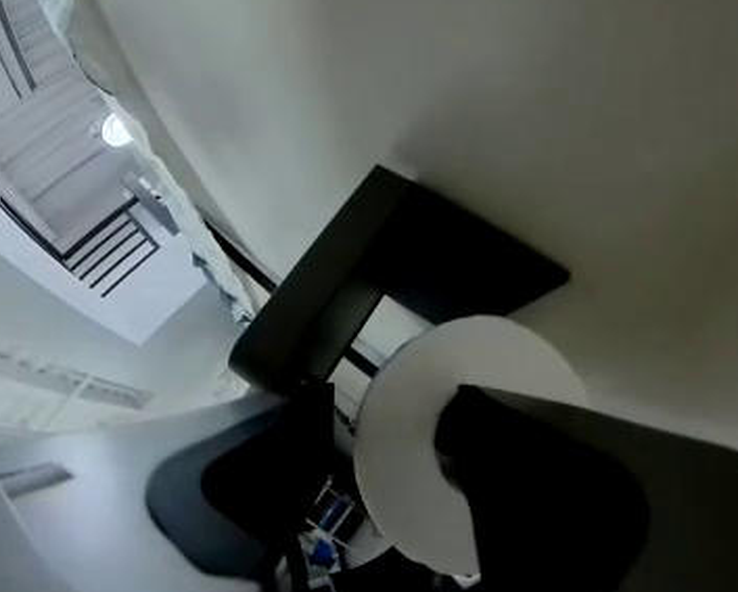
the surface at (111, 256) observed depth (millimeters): 2692
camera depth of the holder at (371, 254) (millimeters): 123
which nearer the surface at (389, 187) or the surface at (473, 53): surface at (473, 53)
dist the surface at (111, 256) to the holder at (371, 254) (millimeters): 3636
